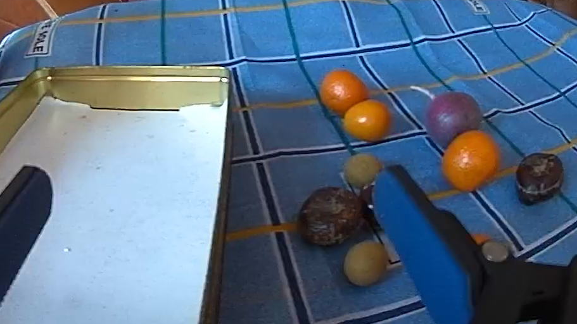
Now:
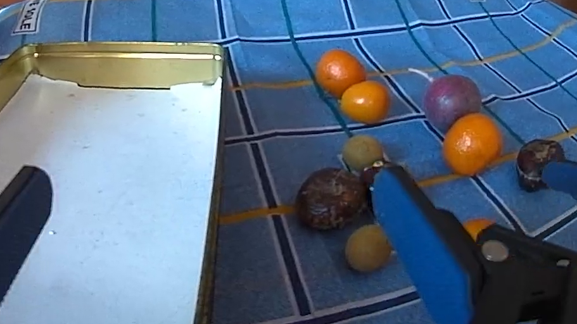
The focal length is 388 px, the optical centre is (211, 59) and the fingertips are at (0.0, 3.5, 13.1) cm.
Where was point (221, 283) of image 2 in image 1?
[225, 296]
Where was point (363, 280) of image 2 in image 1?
[361, 293]
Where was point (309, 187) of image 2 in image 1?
[309, 206]
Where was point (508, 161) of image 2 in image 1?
[507, 175]
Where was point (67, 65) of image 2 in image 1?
[79, 88]
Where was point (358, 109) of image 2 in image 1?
[360, 127]
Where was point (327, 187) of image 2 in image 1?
[326, 206]
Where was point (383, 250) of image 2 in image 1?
[380, 264]
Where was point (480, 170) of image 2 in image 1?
[479, 185]
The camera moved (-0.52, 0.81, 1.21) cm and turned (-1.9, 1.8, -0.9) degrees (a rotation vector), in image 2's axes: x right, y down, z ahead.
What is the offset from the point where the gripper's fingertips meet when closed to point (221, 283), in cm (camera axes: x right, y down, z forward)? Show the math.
In image 1: (225, 296)
Lens distortion: significant, but it mostly cancels in the depth
With the camera's turn undone = (225, 296) rotated by (1.9, -1.8, 0.9) degrees = (209, 279)
Shift in x = 209 - 221 = -12 px
Pixels from centre = 209 - 211 = -2 px
Depth = (focal length · move right - pixels from centre · move ahead) / shift = (388 · (-0.52) - (-2) · 1.21) / (-12) = (-201.76 - (-2.42)) / (-12) = -199.34 / (-12) = 16.6 cm
Right of the camera ≈ 0.5 cm
Down from the camera ≈ 10.9 cm
Offset = (right, down, depth) - fingertips = (0.5, 10.9, 16.6) - (0.0, 3.5, 13.1) = (0.5, 7.4, 3.5) cm
Would closing now pinch that exact spot? no
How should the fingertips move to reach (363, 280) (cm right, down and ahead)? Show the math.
In image 1: (361, 293)
Lens distortion: significant, but it mostly cancels in the depth
With the camera's turn undone = (361, 293) rotated by (1.9, -1.8, 0.9) degrees = (341, 275)
Shift in x = 341 - 363 = -22 px
Pixels from centre = 341 - 211 = 130 px
Depth = (focal length · move right - pixels from centre · move ahead) / shift = (388 · (-0.52) - 130 · 1.21) / (-22) = (-201.76 - 157.3) / (-22) = -359.06 / (-22) = 16.3 cm
Right of the camera ≈ 7.8 cm
Down from the camera ≈ 11.2 cm
Offset = (right, down, depth) - fingertips = (7.8, 11.2, 16.3) - (0.0, 3.5, 13.1) = (7.8, 7.7, 3.2) cm
Would closing now pinch that exact spot? no
